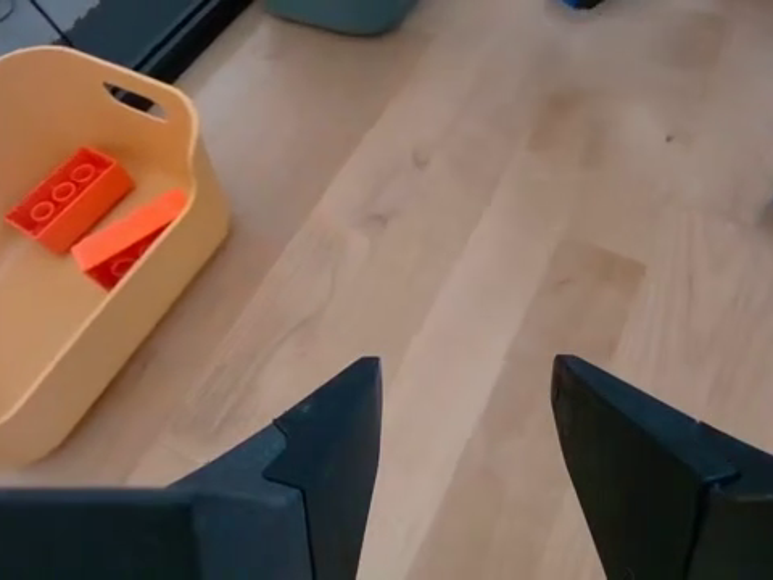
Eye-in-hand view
With pixel x increasing to the right, is the image centre's x minus the orange-red block at pixel (x=87, y=184)'s x-coordinate negative or positive?
Positive

Facing the lens head-on, would the orange-red block at pixel (x=87, y=184) be off to your right or left?
Right

Suppose a robot drags the orange tray at pixel (x=20, y=339) a little to the right. Relative to the image, is that toward the centre or away from the centre?
Toward the centre

